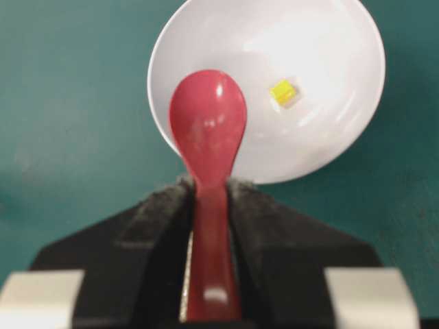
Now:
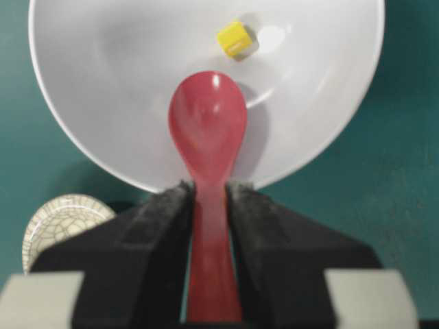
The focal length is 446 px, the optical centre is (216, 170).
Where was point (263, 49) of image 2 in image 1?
[303, 99]
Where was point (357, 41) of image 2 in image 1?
[369, 75]
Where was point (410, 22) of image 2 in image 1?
[412, 75]
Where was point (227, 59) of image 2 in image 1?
[278, 106]
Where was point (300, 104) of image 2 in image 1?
[334, 127]
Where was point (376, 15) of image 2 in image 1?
[379, 54]
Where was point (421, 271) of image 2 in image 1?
out of view
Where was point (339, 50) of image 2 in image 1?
[359, 85]
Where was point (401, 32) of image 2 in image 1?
[406, 82]
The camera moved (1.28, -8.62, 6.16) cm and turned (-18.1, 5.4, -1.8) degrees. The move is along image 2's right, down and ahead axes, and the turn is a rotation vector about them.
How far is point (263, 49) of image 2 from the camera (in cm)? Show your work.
Same point in image 1: (303, 99)
Lens distortion: small
With the camera's turn undone = (303, 99) rotated by (18.1, -5.4, 1.8) degrees = (271, -54)
Disparity in y = -54 − 49 = -103 px
Pixels from centre = -54 − 170 = -224 px
Depth = (focal length × move down − pixels from centre × move ahead) ÷ disparity = (446 × (-8.62) − (-224) × 6.16) ÷ (-103) = (-3844.52 − (-1379.84)) ÷ (-103) = -2464.68 ÷ (-103) = 23.9 cm
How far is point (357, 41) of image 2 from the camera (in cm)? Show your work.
Same point in image 1: (369, 75)
Lens distortion: small
With the camera's turn undone = (369, 75) rotated by (18.1, -5.4, 1.8) degrees = (345, -78)
Disparity in y = -78 − 41 = -119 px
Pixels from centre = -78 − 170 = -248 px
Depth = (focal length × move down − pixels from centre × move ahead) ÷ disparity = (446 × (-8.62) − (-248) × 6.16) ÷ (-119) = (-3844.52 − (-1527.68)) ÷ (-119) = -2316.84 ÷ (-119) = 19.5 cm
